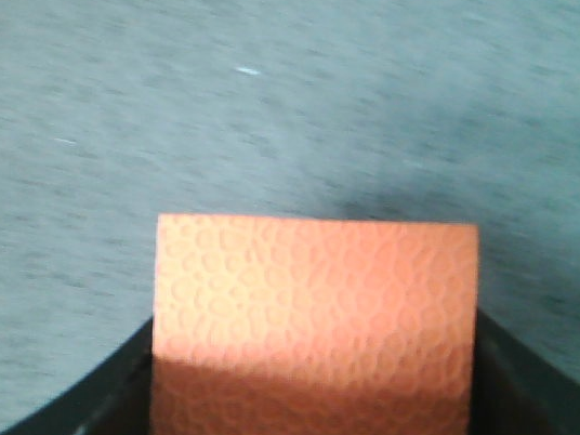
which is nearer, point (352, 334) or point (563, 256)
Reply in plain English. From the camera's viewpoint, the closer of point (352, 334) and point (563, 256) is point (352, 334).
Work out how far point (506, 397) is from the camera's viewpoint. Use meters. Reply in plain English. From the look of it, point (506, 397) is 0.079 m from the camera.
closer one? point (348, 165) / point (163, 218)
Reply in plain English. Point (348, 165) and point (163, 218) differ in depth, and the closer of them is point (163, 218).
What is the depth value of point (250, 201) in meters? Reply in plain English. From the viewpoint of this photo, point (250, 201) is 0.231 m away.
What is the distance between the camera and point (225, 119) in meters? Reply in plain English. From where the picture was taken, point (225, 119) is about 0.239 m away.
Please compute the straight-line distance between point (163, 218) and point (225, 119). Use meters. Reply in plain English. From point (163, 218) to point (225, 119) it is 0.153 m.
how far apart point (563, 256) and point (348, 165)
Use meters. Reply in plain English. The Euclidean distance from point (563, 256) to point (348, 165) measures 0.092 m.
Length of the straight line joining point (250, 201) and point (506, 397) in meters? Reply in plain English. Between point (250, 201) and point (506, 397), the distance is 0.163 m.
